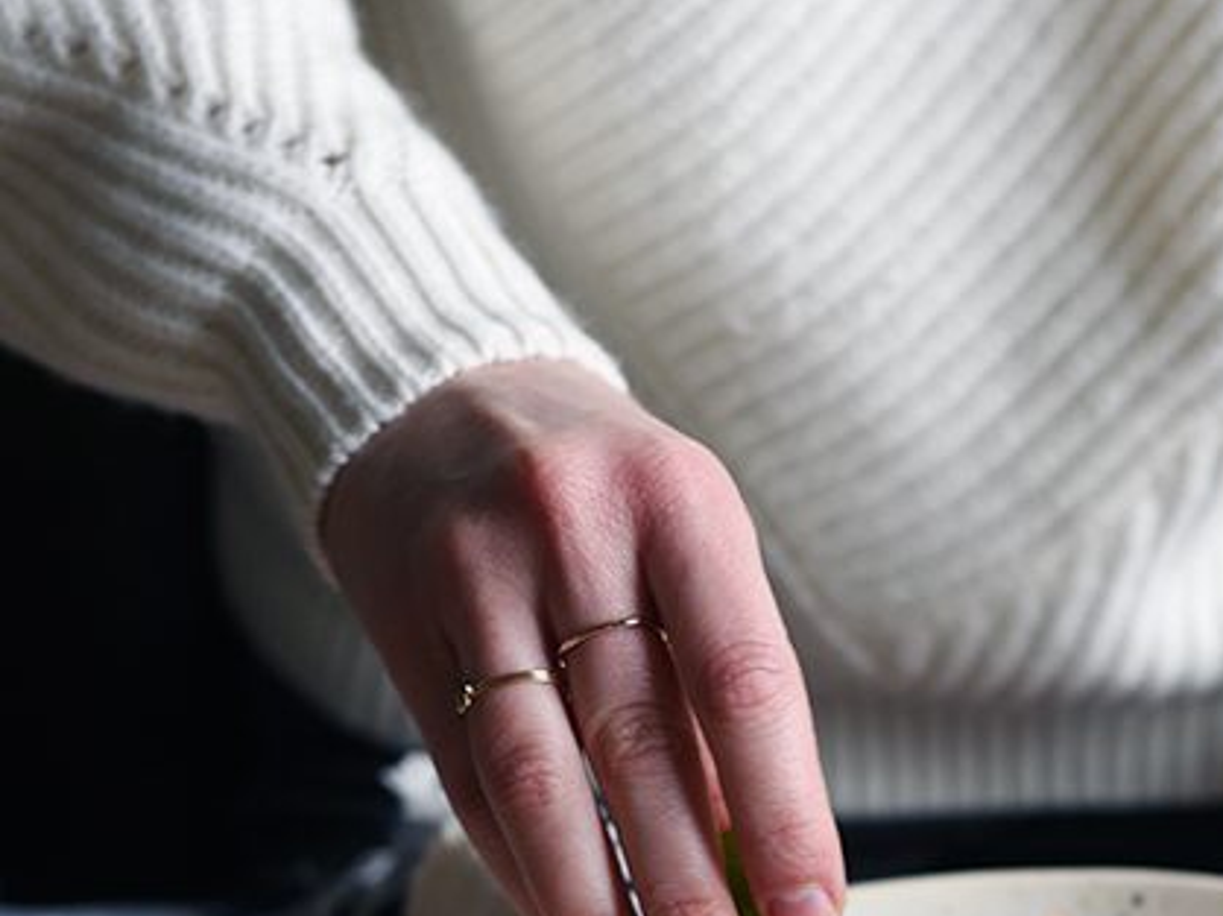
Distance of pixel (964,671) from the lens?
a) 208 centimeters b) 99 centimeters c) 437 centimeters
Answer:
b)
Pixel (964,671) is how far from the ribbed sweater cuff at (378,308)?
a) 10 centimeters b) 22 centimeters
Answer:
b)
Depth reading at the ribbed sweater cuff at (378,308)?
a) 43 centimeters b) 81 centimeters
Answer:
b)
